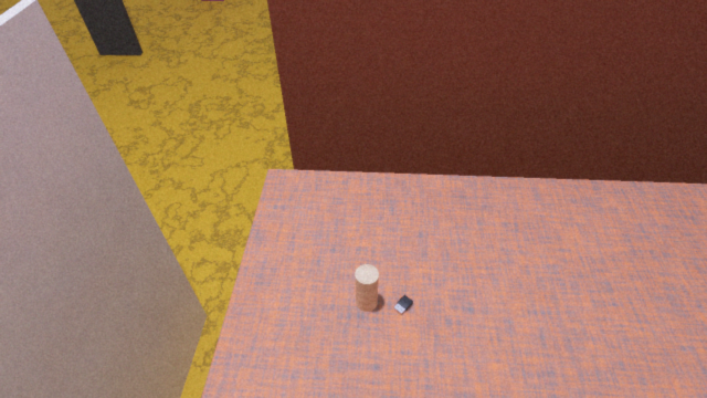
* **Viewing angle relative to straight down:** 43°
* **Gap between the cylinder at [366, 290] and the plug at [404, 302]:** 1.0 inches
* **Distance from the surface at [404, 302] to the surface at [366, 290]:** 3.1 inches
